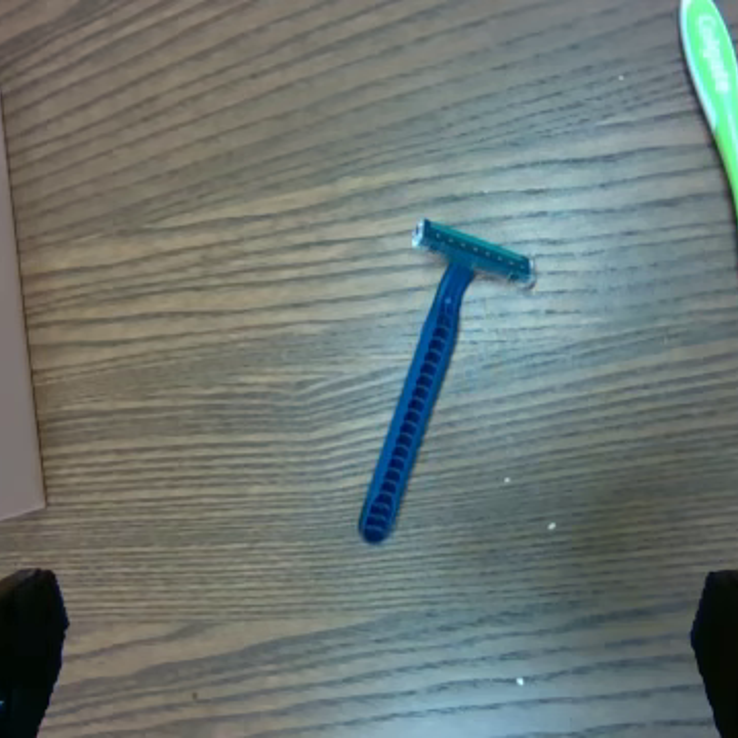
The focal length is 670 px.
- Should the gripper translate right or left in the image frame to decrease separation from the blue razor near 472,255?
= right
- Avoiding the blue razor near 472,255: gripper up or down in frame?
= down
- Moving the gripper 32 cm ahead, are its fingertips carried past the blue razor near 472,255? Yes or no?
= Yes.
